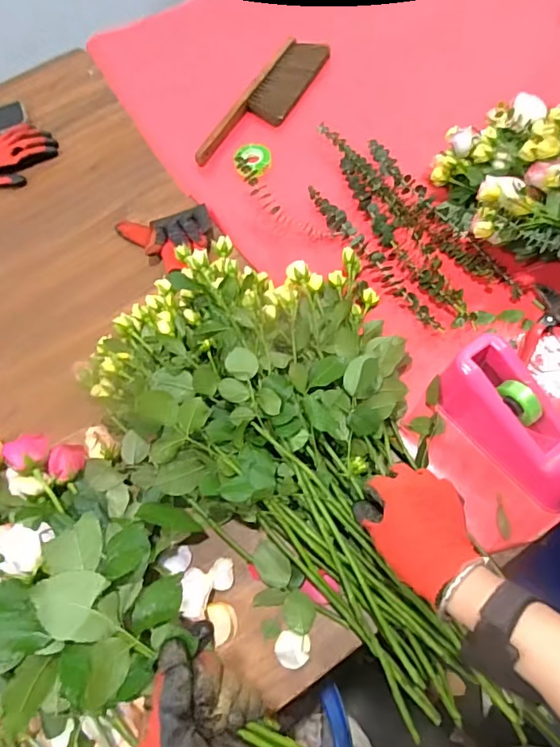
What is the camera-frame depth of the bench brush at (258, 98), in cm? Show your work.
Edges: (304, 43), (201, 166)
Real span parallel to the image plane ≈ 29.2 cm
Span in pixels = sqrt((304 - 201)^2 + (166 - 43)^2) = 160 px
Focal length ≈ 480 px
Distance from the camera = focal length * real span / span in pixels = 480 * 29.2 / 160 = 87.6 cm
